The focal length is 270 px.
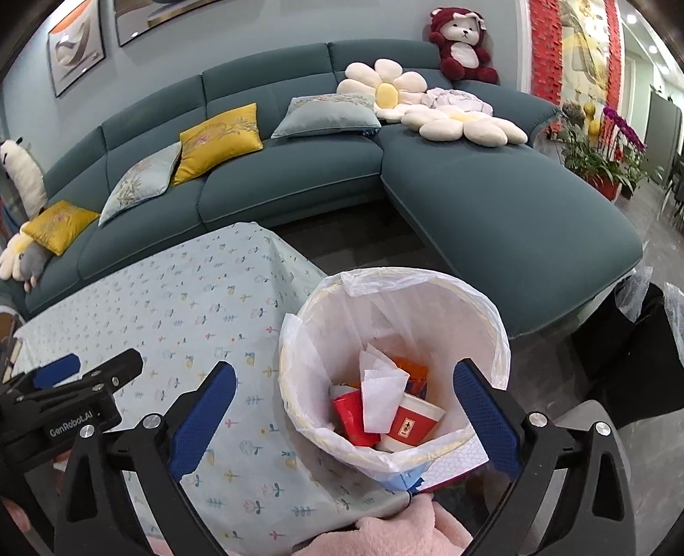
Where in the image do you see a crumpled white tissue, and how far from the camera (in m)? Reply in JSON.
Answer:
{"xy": [380, 395], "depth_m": 0.344}

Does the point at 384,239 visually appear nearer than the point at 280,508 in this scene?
No

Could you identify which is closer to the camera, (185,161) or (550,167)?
(550,167)

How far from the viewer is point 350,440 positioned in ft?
1.10

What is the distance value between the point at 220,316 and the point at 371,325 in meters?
0.23

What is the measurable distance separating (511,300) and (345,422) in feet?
1.21

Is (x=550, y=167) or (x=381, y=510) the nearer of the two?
(x=381, y=510)

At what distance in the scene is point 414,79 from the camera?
3.776 ft

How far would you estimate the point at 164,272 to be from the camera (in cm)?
47.4

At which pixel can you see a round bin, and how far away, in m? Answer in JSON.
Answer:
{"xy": [482, 318], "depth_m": 0.292}

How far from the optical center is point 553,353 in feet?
2.17

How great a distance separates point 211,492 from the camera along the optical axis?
194 mm

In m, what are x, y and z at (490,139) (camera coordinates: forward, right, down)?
(0.716, 0.490, -0.468)

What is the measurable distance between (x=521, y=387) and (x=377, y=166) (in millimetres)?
879

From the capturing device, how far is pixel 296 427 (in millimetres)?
224

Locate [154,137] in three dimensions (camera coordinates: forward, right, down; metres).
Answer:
(1.078, -1.039, -0.788)

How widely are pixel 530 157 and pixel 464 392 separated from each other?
3.305ft

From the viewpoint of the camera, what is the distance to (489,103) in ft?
3.51

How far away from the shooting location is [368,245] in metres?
1.14
